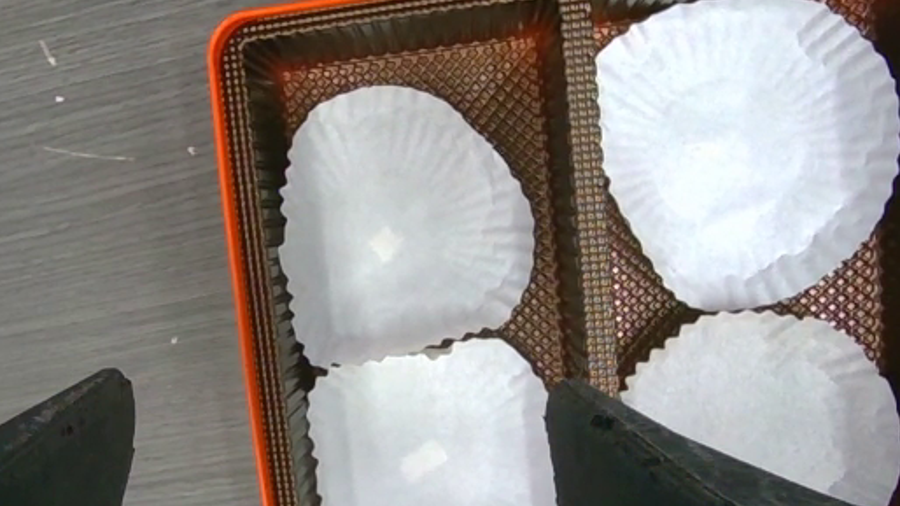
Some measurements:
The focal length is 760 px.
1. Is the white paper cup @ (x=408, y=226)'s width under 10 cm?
Yes
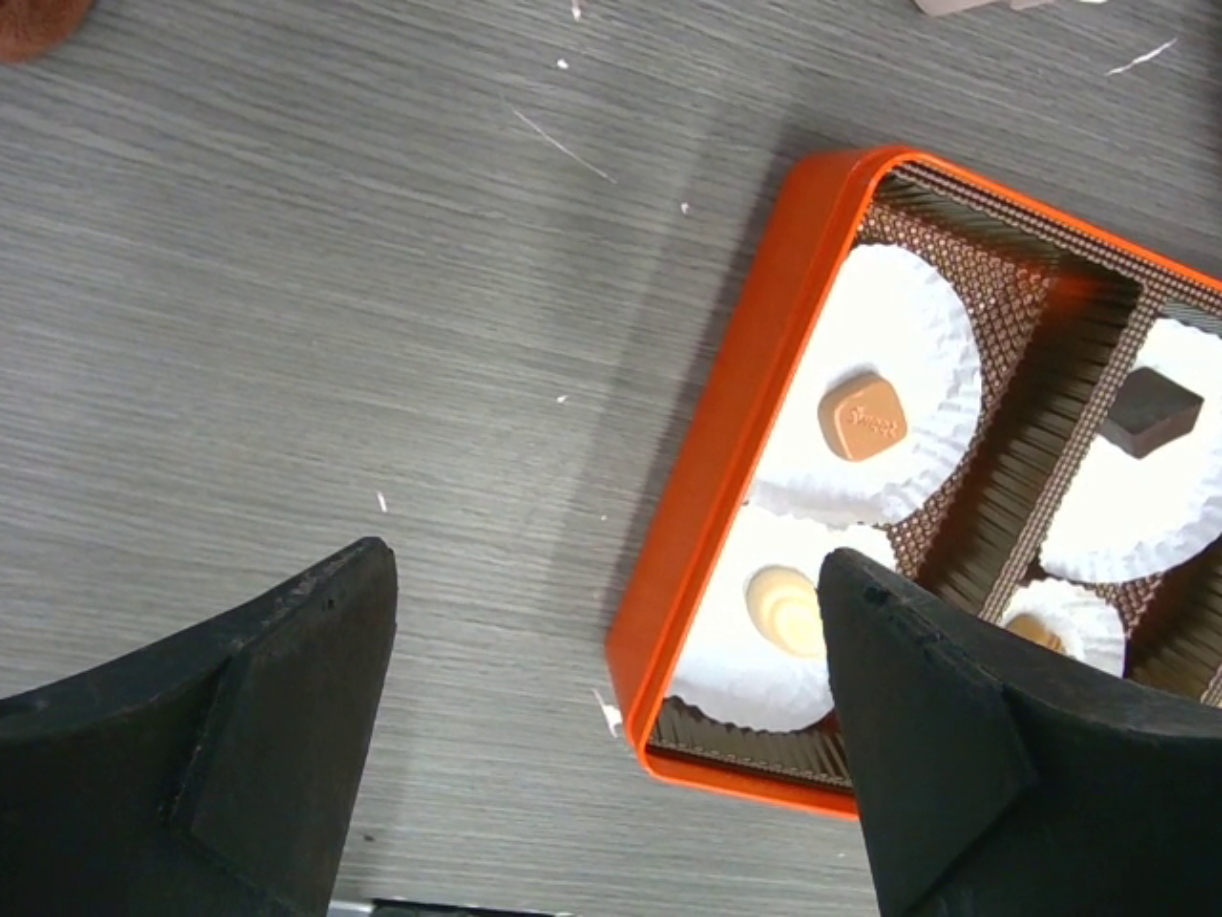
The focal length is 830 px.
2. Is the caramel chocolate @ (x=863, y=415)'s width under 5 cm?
Yes
